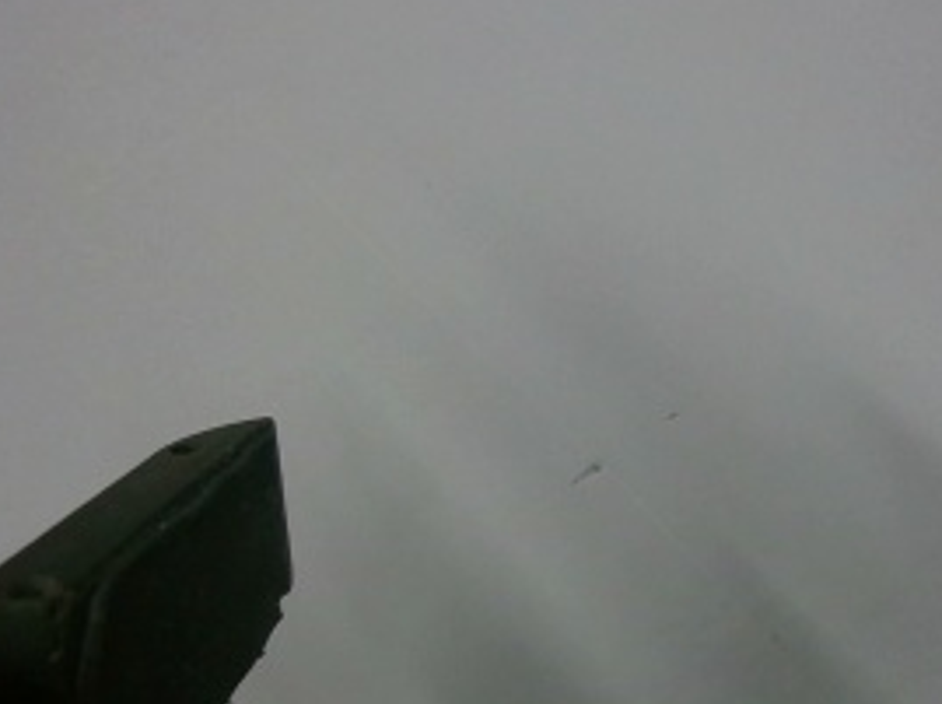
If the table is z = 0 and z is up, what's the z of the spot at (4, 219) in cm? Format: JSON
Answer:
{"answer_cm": 0.0}
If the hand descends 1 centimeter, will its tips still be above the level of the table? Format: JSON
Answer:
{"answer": true}
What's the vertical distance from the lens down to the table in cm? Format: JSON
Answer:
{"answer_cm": 13.2}
